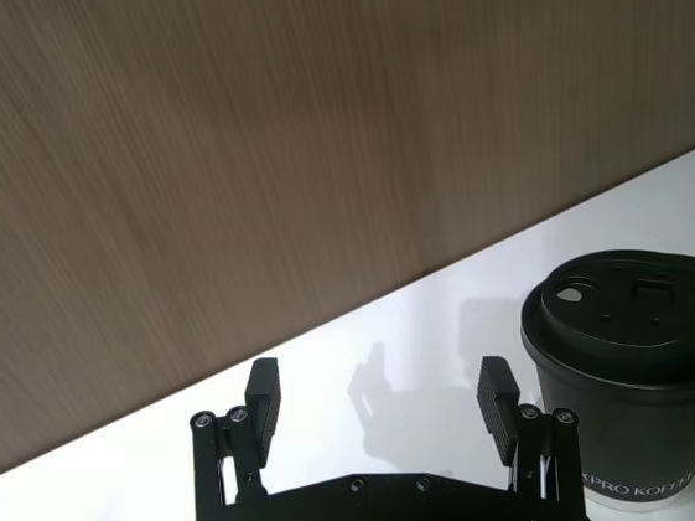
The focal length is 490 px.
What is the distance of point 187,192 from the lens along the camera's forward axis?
0.339 m

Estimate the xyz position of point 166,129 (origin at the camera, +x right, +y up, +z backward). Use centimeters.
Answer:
(-11.7, 8.4, -31.9)

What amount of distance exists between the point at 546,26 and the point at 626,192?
0.194 metres

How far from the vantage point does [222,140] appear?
0.336m

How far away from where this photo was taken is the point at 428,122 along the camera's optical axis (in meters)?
0.399

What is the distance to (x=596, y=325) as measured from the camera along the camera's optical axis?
0.611 ft

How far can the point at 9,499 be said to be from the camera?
321 mm

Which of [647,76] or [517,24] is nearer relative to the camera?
[517,24]

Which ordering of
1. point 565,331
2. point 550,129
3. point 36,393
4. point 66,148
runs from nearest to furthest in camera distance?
point 565,331 → point 66,148 → point 36,393 → point 550,129

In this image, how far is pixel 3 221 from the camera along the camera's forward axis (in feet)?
0.978

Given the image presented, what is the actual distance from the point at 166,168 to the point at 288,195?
0.088 m

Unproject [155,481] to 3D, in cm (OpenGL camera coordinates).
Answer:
(-12.2, -14.1, -30.8)

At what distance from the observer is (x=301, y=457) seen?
0.301 meters

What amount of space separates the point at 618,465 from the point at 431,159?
276 mm

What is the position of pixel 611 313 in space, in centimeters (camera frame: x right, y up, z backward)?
(10.6, -2.1, -19.1)

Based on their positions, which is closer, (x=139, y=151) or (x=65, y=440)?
(x=139, y=151)

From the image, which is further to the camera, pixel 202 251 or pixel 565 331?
pixel 202 251

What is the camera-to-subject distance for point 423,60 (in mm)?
377

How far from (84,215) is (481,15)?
1.070 feet

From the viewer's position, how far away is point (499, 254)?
0.447 meters

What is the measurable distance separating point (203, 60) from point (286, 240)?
0.454 feet

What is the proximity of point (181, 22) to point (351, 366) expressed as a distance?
0.254 metres

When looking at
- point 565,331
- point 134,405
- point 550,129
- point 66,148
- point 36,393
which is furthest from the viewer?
point 550,129
